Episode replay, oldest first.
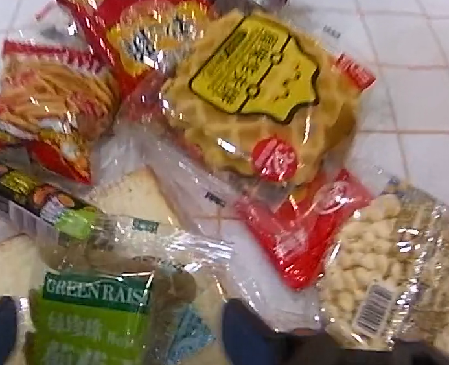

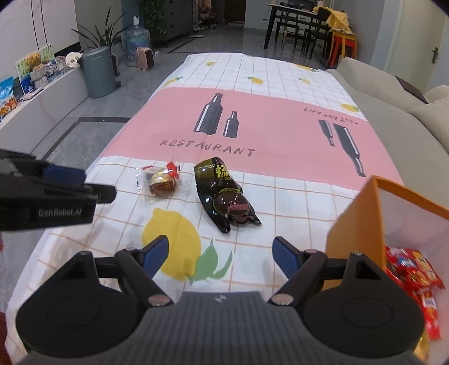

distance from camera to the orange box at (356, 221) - 18.0 centimeters.
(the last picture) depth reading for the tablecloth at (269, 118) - 42.1 centimeters.
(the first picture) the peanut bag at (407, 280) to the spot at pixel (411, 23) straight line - 18.4 centimeters.
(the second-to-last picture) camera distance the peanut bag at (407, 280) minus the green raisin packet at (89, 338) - 5.2 centimeters.
